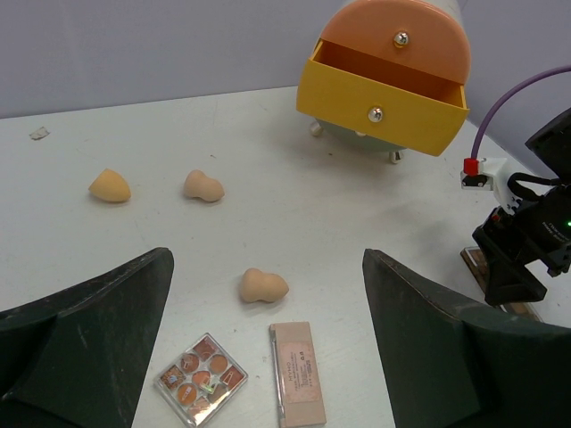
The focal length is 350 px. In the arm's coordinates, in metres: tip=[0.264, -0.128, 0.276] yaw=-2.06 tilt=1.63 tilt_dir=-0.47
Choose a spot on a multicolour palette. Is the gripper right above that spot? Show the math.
Multicolour palette: at (197, 383)
Going straight down, the gripper lands at: (227, 413)
Offset right in the picture ≈ -0.032 m
Offset up in the picture ≈ 0.025 m
Picture right, in the arm's axes = (cos(yaw), sin(yaw)) = (cos(-2.06), sin(-2.06)) = (-0.470, -0.883)
Picture up, in the arm's axes = (-sin(yaw), cos(yaw)) = (0.883, -0.470)
Move = offset right · picture right + offset up · picture up = -0.032 · (-0.470, -0.883) + 0.025 · (0.883, -0.470) = (0.037, 0.017) m
New position = tip + move = (0.264, -0.128) + (0.037, 0.017) = (0.301, -0.111) m
Length of the move = √(0.037² + 0.017²) = 0.041 m
Lined up (within 0.02 m)? 0.041 ≥ 0.02, so no
